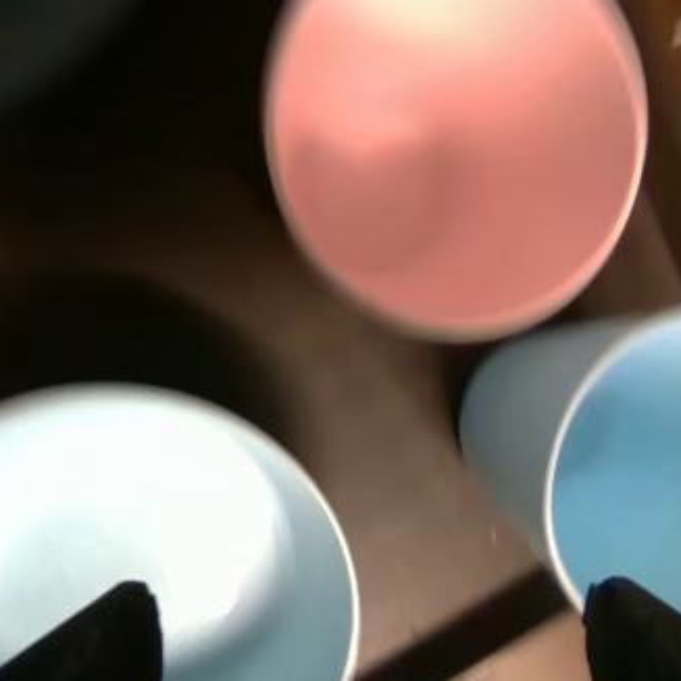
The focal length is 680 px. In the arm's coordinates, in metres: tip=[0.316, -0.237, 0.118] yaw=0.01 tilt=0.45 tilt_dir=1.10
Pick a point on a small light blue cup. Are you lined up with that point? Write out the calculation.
Small light blue cup: at (657, 427)
Where the gripper would land: (296, 490)
Gap right in the image ≈ 0.103 m
Gap up in the image ≈ 0.014 m
Image right, in the arm's axes = (cos(yaw), sin(yaw)) = (cos(0.01), sin(0.01)) = (1.000, 0.010)
Image up, in the arm's axes = (-sin(yaw), cos(yaw)) = (-0.010, 1.000)
Move = gap right × image right + gap up × image up = 0.103 × (1.000, 0.010) + 0.014 × (-0.010, 1.000) = (0.103, 0.015) m
Target = tip + move = (0.316, -0.237) + (0.103, 0.015) = (0.419, -0.222) m
Distance to move = √(0.103² + 0.015²) = 0.104 m
Lined up (within 0.02 m)? 0.104 ≥ 0.02, so no
